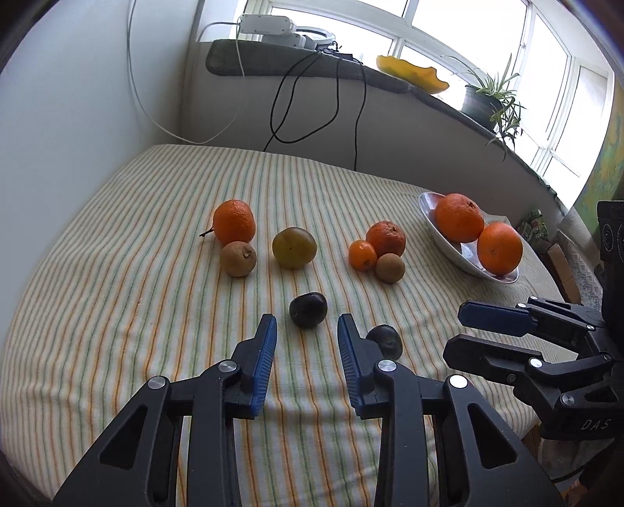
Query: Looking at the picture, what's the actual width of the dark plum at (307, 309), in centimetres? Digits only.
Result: 2.4
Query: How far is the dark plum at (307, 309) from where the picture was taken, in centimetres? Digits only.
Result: 14.2
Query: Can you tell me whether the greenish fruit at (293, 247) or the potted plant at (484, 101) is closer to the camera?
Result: greenish fruit
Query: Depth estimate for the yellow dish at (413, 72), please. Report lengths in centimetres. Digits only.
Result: 37.1
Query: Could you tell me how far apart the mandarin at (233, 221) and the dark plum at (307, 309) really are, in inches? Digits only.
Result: 3.4
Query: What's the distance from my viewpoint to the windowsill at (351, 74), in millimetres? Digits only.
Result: 367
